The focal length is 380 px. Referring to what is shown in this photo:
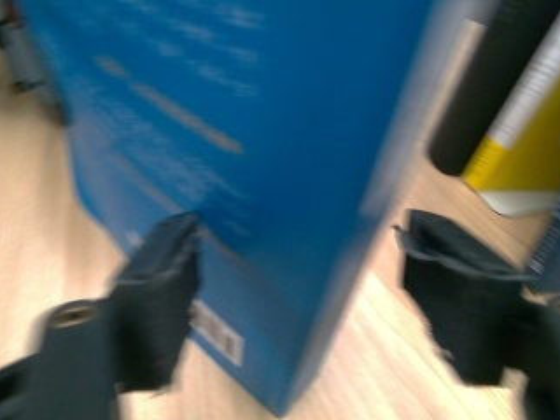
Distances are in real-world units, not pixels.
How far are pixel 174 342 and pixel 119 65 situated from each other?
87mm

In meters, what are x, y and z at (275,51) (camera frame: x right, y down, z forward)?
(-0.001, -0.032, 0.076)

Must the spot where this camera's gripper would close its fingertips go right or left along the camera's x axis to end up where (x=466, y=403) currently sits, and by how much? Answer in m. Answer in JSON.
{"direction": "right", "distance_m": 0.077}

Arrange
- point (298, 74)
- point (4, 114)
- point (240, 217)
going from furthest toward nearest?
point (4, 114)
point (240, 217)
point (298, 74)

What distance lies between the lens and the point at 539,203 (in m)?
0.271

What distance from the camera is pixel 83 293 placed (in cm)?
18.6

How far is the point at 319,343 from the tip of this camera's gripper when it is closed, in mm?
40

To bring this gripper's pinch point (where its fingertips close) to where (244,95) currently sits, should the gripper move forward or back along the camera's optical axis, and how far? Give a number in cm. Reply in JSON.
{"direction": "back", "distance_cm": 2.5}

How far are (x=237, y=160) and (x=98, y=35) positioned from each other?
6.5 centimetres

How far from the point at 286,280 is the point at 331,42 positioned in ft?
0.211

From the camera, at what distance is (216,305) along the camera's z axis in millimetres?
145

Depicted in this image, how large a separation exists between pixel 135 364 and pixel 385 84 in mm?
69

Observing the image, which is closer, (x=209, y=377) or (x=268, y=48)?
(x=268, y=48)

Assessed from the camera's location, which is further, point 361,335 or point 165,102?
point 361,335

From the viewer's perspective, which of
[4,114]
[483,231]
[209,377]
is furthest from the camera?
[4,114]

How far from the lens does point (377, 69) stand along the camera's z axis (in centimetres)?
6.4

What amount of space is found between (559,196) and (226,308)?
0.266 meters

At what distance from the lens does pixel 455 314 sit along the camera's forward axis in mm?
74

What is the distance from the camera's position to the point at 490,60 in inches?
9.15

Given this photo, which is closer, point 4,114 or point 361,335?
point 361,335

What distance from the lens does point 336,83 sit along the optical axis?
7.0 cm

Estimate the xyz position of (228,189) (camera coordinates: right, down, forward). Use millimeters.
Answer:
(-15, -6, 107)

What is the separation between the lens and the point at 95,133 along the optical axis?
0.156 metres

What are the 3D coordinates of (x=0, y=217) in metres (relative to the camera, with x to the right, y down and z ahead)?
(-0.160, 0.005, 0.212)

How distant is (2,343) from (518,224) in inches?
11.84

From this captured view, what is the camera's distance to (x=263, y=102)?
0.084 metres

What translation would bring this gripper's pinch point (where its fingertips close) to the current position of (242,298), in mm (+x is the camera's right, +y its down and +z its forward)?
(-19, 23, 17)
